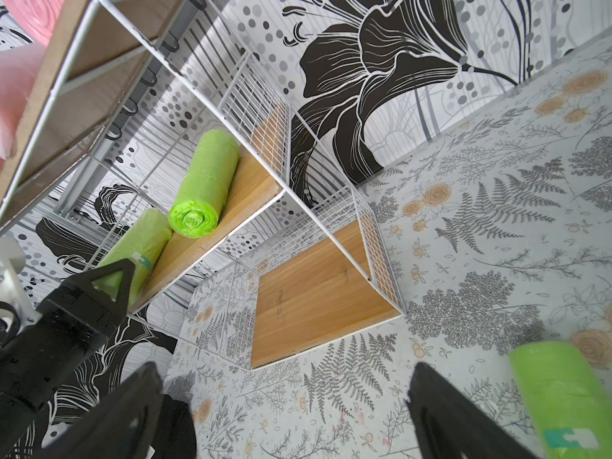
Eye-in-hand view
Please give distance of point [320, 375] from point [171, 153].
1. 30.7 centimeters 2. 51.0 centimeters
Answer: 2
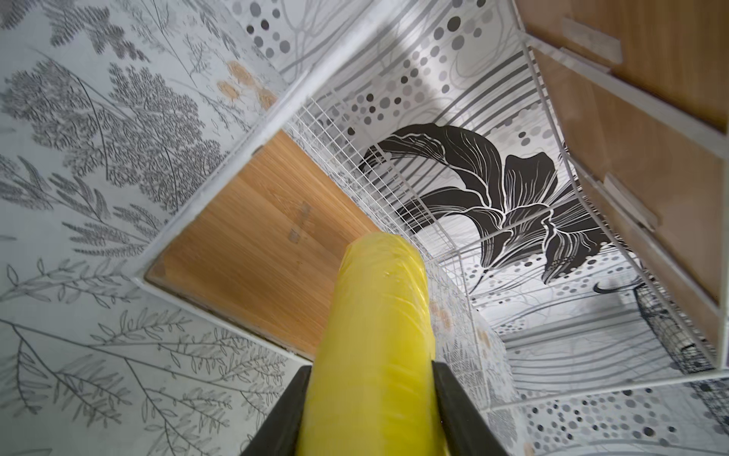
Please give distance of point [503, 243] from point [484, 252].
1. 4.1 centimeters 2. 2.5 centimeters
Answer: 1
